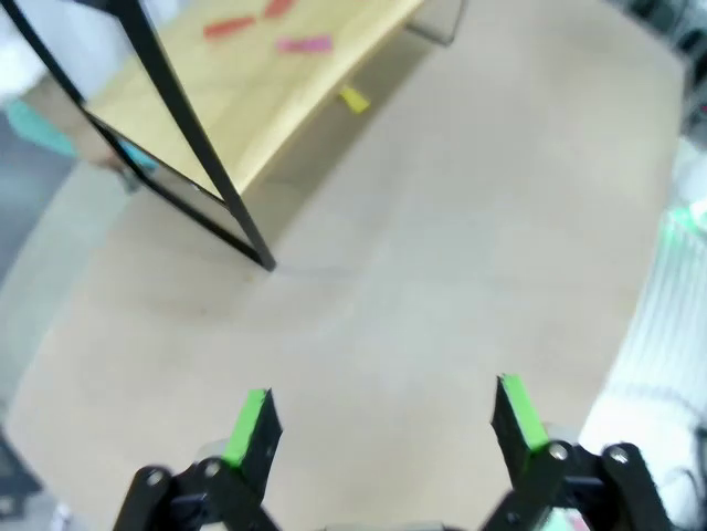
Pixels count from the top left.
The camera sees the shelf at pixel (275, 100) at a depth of 28.5 centimetres.
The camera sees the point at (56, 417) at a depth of 36.2 centimetres.
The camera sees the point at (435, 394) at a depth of 39.1 centimetres.
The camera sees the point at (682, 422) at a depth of 50.9 centimetres.
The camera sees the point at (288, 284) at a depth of 41.6 centimetres.
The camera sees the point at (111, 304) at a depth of 40.2 centimetres.
